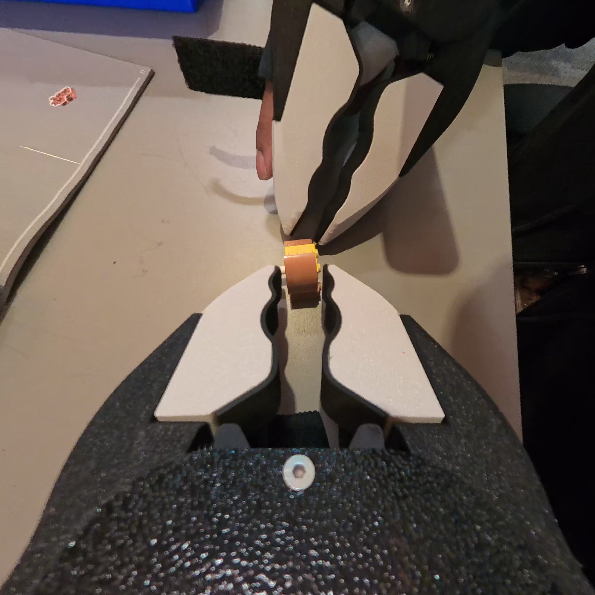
From the lens, the spot at [86, 543] is about 4 cm away.
From the lens, the beige table near [140, 282] is about 16 cm away.
From the lens, the spot at [514, 379] is about 15 cm away.
From the lens, the spot at [57, 263] is about 16 cm away.
From the lens, the spot at [198, 51] is about 12 cm away.
From the lens, the spot at [3, 165] is about 18 cm away.
